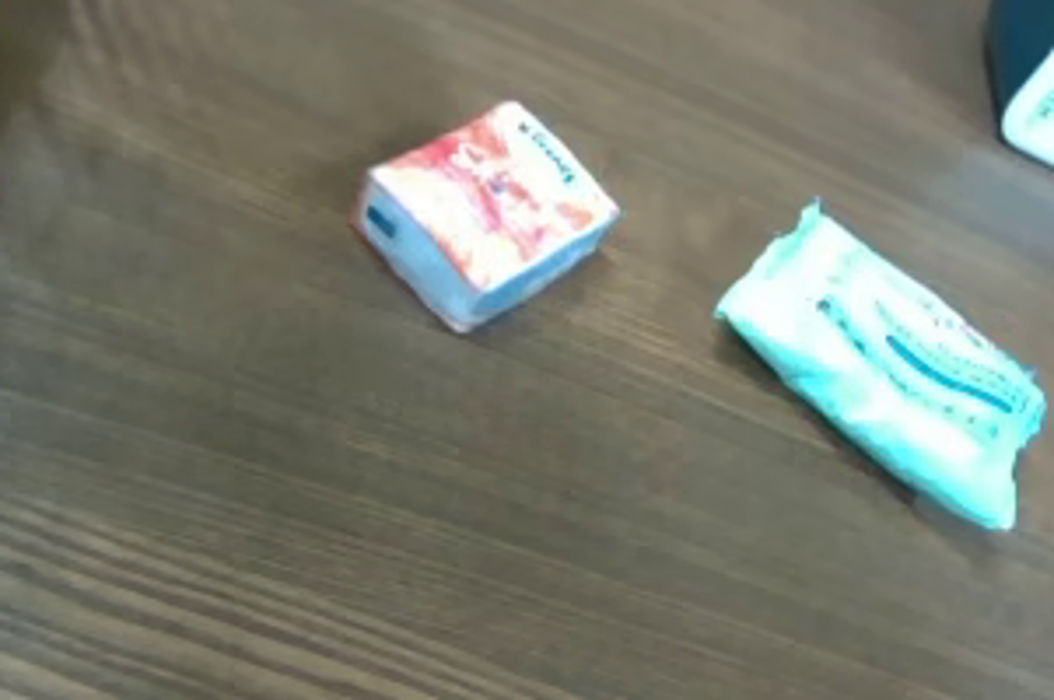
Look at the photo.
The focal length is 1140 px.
Guess the length of the package located at <866, 344>.
[A] 244 millimetres
[B] 111 millimetres
B
Depth to the package located at <866, 344>, please.
[A] 580 millimetres
[B] 386 millimetres
B
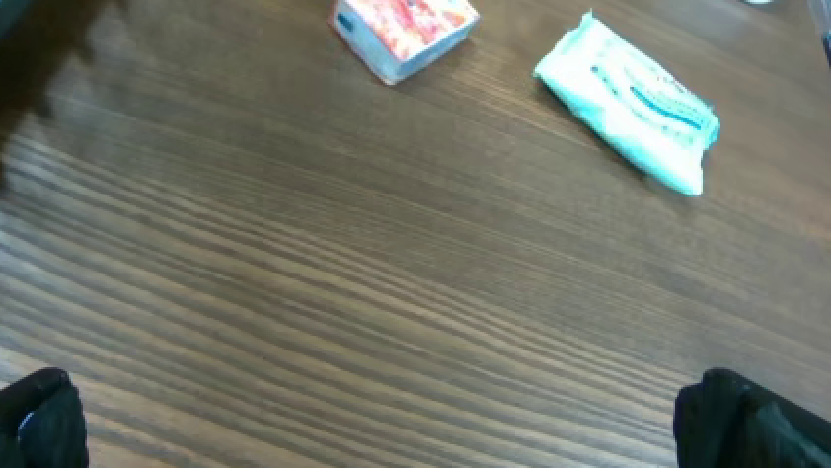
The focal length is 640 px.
Guess the length of the packet located at <618, 91>.
[A] 228 millimetres
[B] 111 millimetres
B
Depth to the packet located at <618, 91>, please.
[A] 246 millimetres
[B] 156 millimetres
[C] 386 millimetres
[D] 606 millimetres
C
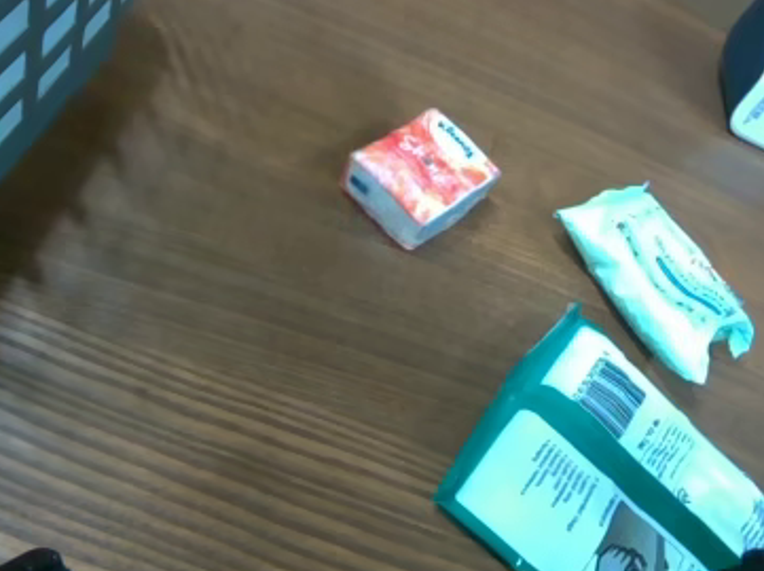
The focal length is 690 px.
Depth to the barcode located at <608, 392>, please.
[A] 165 millimetres
[B] 613 millimetres
[C] 318 millimetres
[D] 86 millimetres
C
